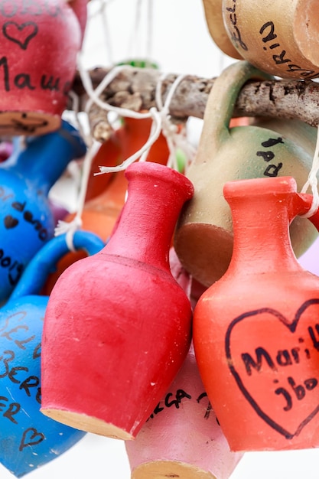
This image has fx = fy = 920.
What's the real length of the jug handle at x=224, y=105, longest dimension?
0.041m
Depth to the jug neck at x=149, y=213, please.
0.307m
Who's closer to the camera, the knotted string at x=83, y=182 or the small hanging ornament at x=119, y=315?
the small hanging ornament
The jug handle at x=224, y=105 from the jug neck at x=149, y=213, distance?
0.055m
